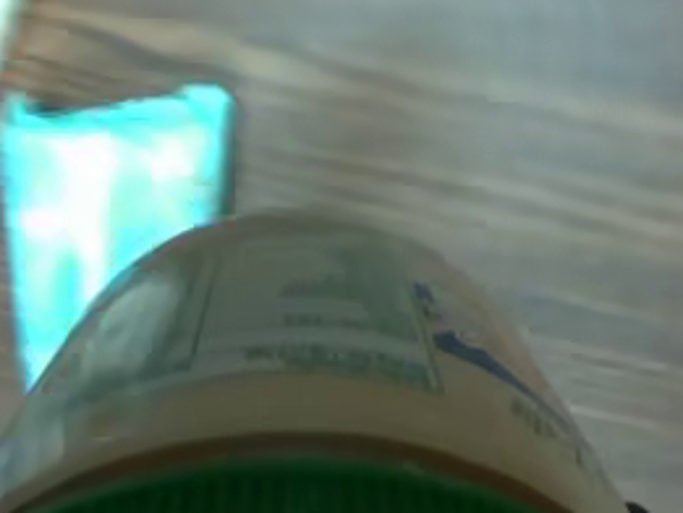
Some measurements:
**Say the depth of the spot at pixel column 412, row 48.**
0.281 meters.

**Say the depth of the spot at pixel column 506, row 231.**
0.290 meters.

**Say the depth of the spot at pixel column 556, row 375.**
0.297 meters.

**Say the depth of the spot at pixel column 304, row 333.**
0.081 meters.

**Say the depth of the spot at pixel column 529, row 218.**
0.289 meters.

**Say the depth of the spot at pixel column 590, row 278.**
0.291 meters.

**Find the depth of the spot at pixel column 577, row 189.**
0.286 meters.

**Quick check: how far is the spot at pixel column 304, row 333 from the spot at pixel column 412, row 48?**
0.216 meters.

